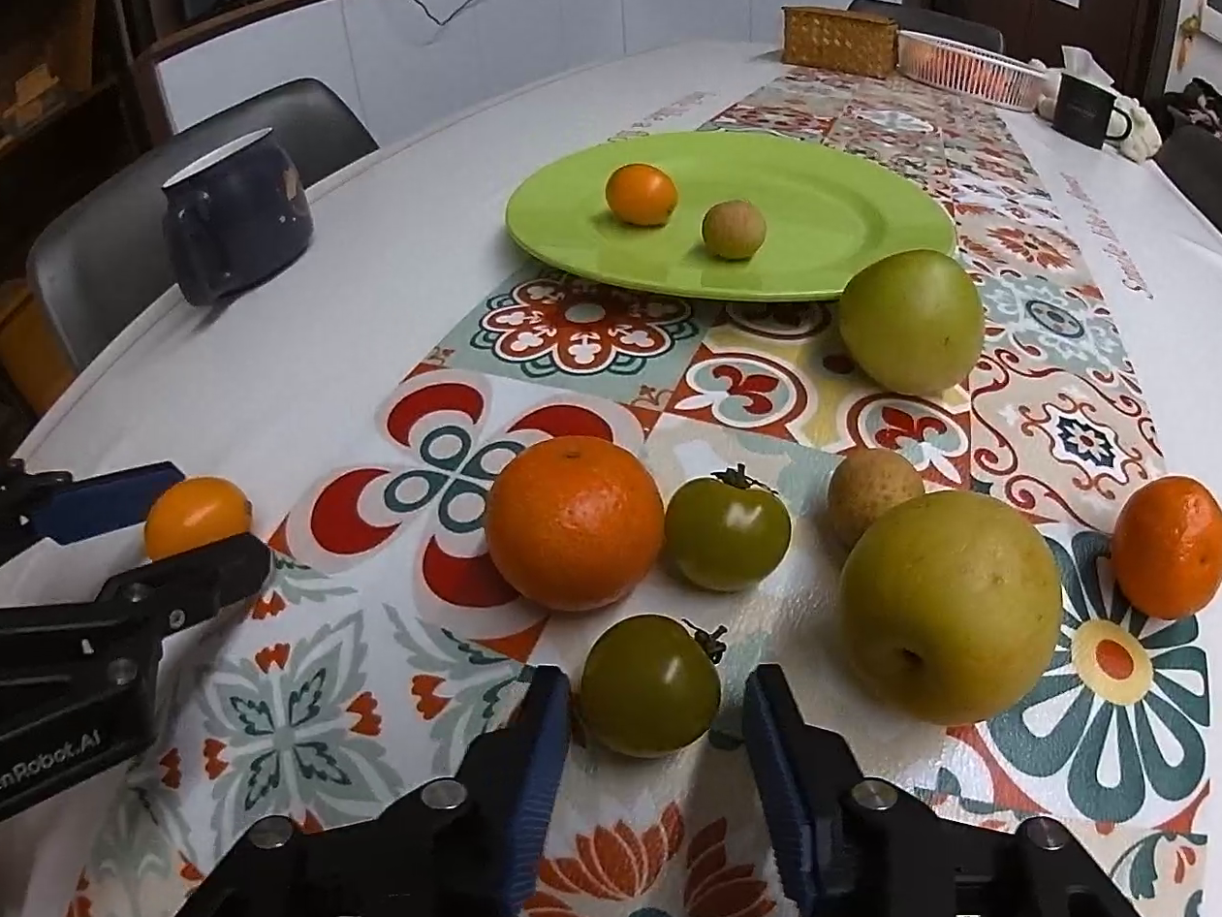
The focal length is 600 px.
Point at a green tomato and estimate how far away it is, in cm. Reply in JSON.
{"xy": [648, 683], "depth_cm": 10.9}
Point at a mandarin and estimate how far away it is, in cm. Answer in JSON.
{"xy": [1171, 547], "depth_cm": 11.4}
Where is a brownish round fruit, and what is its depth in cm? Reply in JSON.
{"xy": [734, 230], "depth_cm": 22.4}
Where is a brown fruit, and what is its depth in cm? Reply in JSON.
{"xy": [873, 480], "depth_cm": 13.8}
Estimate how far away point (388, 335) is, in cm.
22.7
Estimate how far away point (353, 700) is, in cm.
13.0
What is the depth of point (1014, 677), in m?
0.093
